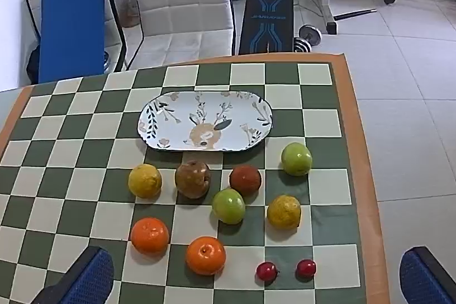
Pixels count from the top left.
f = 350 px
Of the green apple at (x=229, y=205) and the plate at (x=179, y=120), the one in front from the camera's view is the green apple.
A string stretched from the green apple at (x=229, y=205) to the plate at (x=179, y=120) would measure 24.8 centimeters.
